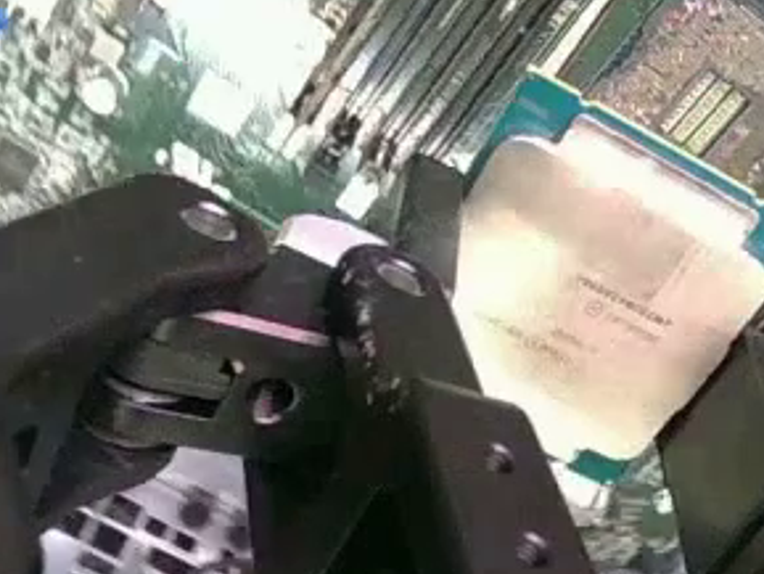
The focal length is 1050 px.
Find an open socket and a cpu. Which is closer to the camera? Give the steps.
Open socket: at (741, 70), depth ≈ 24.5 cm
Cpu: at (601, 313), depth ≈ 14.3 cm
Compare the depths: 14.3 < 24.5
Closer to the camera: cpu
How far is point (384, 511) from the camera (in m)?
0.089
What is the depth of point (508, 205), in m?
0.135
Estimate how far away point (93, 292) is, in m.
0.087
